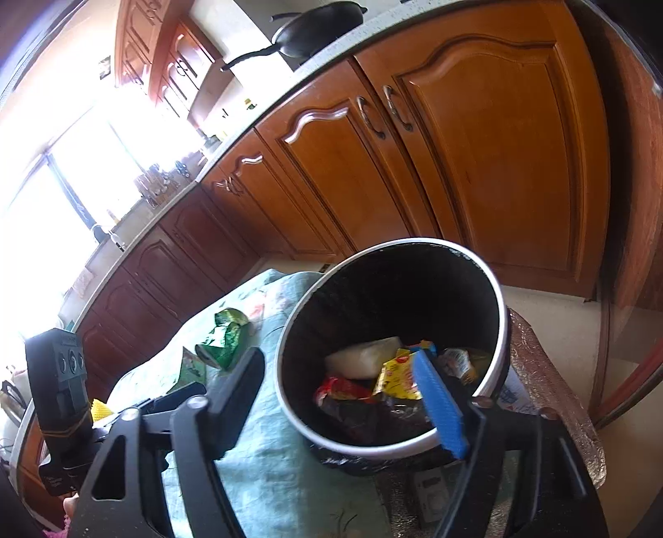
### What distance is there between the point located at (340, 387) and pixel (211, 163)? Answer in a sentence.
Taking depth into account, the point located at (340, 387) and pixel (211, 163) are 1179 mm apart.

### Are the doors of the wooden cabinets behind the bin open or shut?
They are shut.

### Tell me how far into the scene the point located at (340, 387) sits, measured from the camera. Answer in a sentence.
The point located at (340, 387) lies at roughly 191 mm from the camera.

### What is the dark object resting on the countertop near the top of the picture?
It is a black frying pan with a long handle.

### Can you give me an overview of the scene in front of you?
You are in a kitchen with reddish-brown wooden cabinets and bright windows on the left. In front of you, a round bin holding crumpled wrappers stands beside a pale blue-green cloth with a shiny green wrapper on it. The dark jaws of a gripper reach in from the bottom of the view.

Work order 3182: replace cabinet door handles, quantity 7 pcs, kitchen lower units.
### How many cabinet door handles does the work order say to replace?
The work order says to replace 7 pcs.

